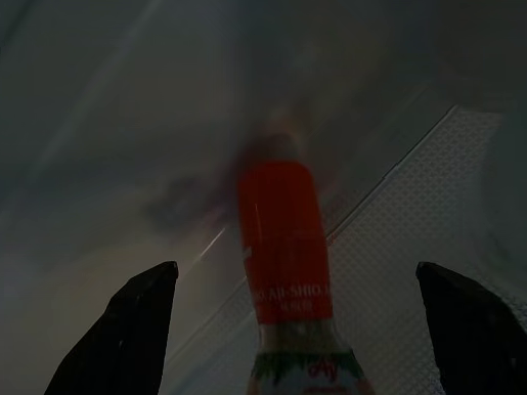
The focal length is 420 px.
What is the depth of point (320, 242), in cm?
14.0
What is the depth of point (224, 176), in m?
0.149
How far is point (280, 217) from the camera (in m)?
0.135
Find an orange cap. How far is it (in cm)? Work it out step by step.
Location: (284, 252)
Edges: (276, 161), (291, 319)
Apparent size = √((291 - 276)² + (319 - 161)²) = 159 px
Physical size ≈ 5.0 cm
Distance = focal length · physical size / apparent size = 420 · 5.0 / 159 = 13.2 cm
